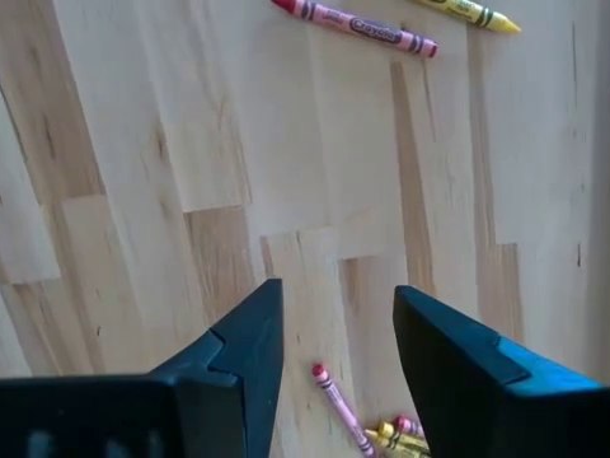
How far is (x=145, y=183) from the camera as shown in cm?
25.2

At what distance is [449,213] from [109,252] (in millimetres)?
215

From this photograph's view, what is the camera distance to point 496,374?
2.46 inches

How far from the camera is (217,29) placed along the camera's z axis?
0.749 ft

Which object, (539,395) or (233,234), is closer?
(539,395)

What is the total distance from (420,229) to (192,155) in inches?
5.75

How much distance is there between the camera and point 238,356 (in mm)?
66

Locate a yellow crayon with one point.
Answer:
[470, 13]

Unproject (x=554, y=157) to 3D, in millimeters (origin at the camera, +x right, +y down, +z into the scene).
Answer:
(149, -43, 244)

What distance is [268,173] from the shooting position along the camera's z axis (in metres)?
0.249

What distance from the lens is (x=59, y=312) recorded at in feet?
0.905

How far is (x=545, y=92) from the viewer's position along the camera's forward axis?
0.769 ft

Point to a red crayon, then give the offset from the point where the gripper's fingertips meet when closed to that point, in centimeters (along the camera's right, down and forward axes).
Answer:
(355, 26), offset (1.6, -12.9, 11.6)

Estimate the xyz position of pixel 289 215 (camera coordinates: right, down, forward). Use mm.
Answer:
(-10, -8, 256)

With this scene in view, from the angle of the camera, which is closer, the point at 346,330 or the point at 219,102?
the point at 219,102

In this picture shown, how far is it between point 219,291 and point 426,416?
202 mm

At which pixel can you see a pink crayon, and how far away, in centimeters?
[333, 395], 29.0 centimeters

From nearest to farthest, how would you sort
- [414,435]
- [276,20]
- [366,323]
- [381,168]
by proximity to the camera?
[276,20] → [381,168] → [366,323] → [414,435]

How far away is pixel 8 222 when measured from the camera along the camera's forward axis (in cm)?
25.9

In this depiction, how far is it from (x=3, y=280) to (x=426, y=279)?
276mm
